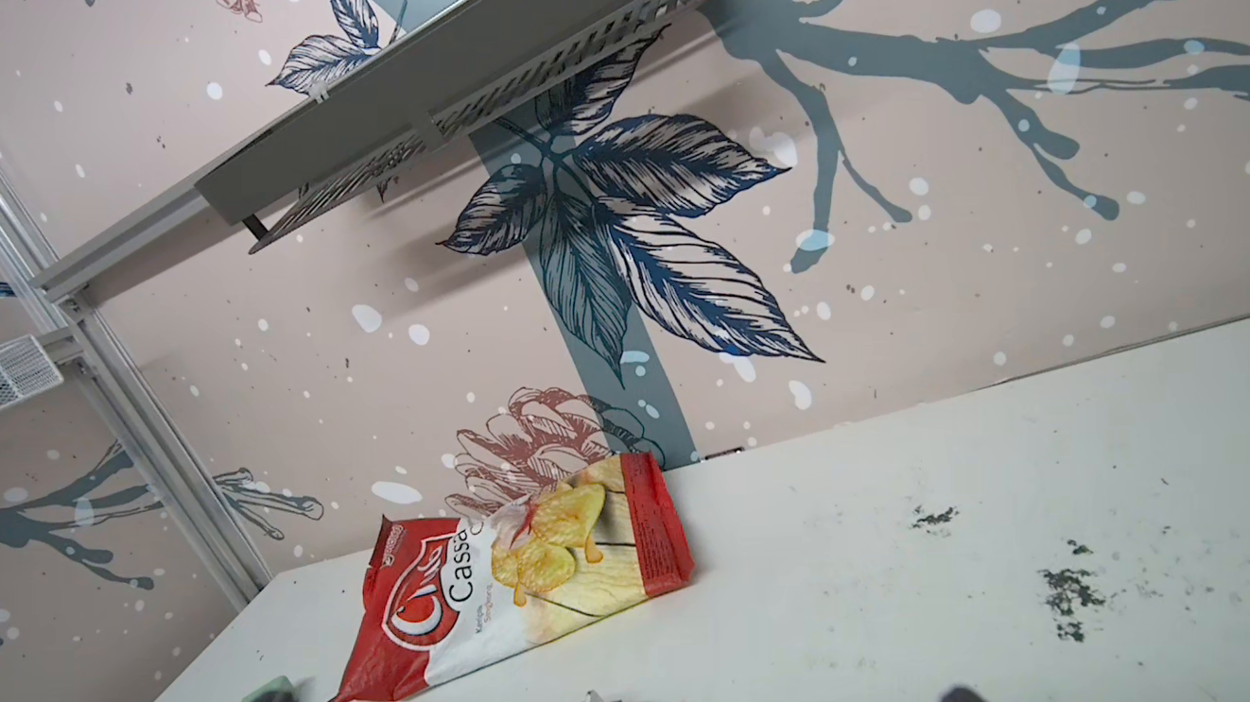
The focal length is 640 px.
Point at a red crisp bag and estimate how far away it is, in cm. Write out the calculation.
Location: (471, 591)
Edge pixels: (466, 520), (518, 652)
Size in pixels = √((518 − 466)² + (652 − 520)²) = 142 px
True size ≈ 11.6 cm
Depth = focal length × true size / size in pixels = 640 × 11.6 / 142 = 52.3 cm
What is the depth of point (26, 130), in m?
0.693
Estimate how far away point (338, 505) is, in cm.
79.0
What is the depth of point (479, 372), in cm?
67.6
